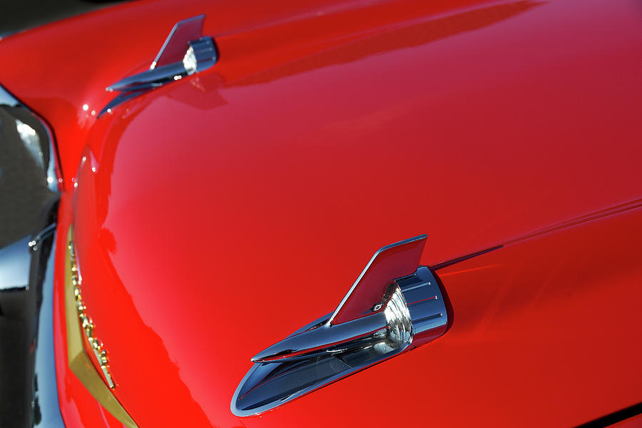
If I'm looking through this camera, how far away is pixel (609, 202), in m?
About 0.941 m from the camera.
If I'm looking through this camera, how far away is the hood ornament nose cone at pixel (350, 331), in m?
About 0.871 m from the camera.
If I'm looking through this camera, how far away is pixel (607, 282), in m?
About 0.906 m from the camera.
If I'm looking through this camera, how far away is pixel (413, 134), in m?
About 1.036 m from the camera.
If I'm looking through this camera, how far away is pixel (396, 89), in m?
About 1.103 m from the camera.
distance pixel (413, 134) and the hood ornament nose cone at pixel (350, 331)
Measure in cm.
Estimated: 27.1 cm.
